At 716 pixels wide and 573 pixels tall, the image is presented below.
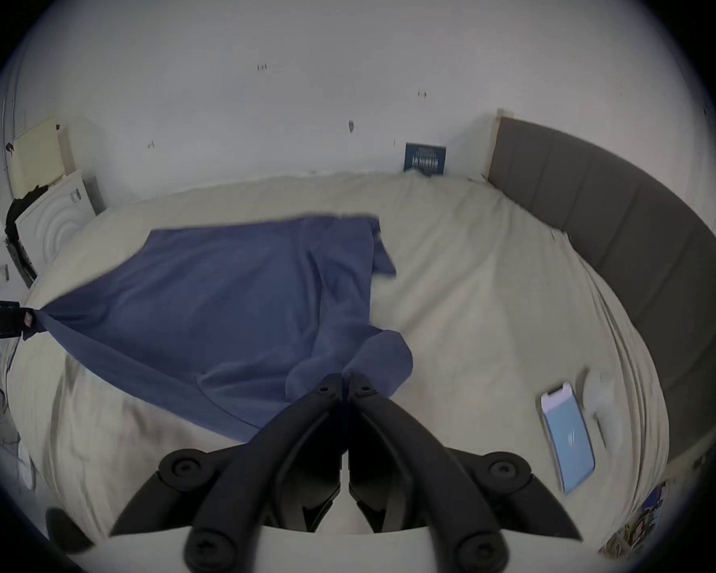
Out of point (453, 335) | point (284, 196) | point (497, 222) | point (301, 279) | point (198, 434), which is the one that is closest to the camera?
point (198, 434)

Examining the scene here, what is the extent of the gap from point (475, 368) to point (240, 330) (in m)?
0.292

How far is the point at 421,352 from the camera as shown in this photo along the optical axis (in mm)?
255

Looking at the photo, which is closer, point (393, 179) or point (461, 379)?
point (461, 379)

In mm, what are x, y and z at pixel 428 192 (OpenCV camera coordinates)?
(214, -284, 630)

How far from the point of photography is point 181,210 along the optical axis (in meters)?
0.565

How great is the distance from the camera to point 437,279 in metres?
0.336

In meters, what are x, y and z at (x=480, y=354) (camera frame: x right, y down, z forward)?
(0.153, 0.085, 0.251)

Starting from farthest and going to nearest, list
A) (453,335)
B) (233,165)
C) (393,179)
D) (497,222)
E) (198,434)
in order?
1. (233,165)
2. (393,179)
3. (497,222)
4. (453,335)
5. (198,434)

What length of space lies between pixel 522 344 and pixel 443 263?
0.182m

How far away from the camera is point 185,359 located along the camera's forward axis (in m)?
0.224

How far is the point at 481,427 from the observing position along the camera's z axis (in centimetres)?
19.0

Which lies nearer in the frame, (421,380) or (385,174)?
(421,380)

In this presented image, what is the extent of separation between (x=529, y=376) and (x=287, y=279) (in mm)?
352

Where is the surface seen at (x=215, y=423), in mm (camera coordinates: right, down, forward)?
(-142, 139, 172)

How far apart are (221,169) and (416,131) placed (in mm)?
867

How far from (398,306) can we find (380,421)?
23.8 centimetres

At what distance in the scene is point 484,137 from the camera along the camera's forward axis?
29.91 inches

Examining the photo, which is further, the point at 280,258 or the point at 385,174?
the point at 385,174

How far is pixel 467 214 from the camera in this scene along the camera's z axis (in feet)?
1.677

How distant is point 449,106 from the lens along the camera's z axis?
68.5cm

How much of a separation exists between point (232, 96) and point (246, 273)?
2.848 feet

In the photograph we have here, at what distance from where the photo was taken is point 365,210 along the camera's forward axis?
516 mm
